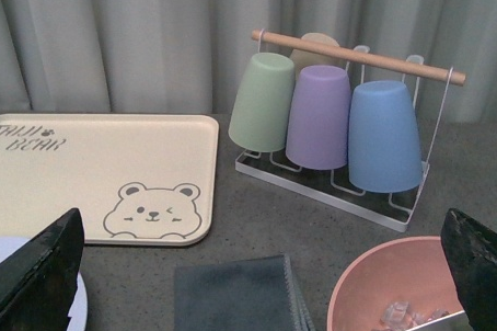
At what distance from the camera does the grey cloth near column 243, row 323 appear? Use centimeters.
approximately 39.0 centimeters
Which vertical way does the arm shift, in its camera's picture, to aim straight at the grey cloth?
down
